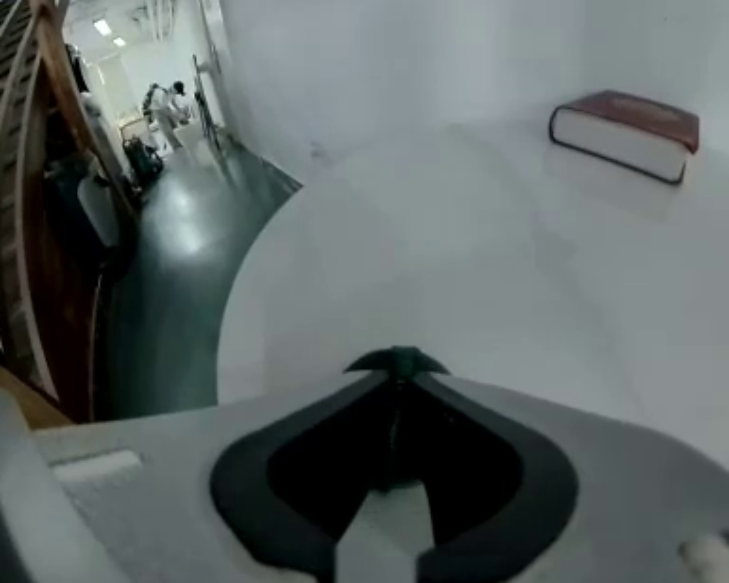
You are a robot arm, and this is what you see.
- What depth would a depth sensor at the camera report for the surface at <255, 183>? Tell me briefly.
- Around 228 centimetres.
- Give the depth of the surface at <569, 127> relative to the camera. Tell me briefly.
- I'd estimate 24 centimetres.
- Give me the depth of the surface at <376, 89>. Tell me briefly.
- Depth: 75 centimetres.
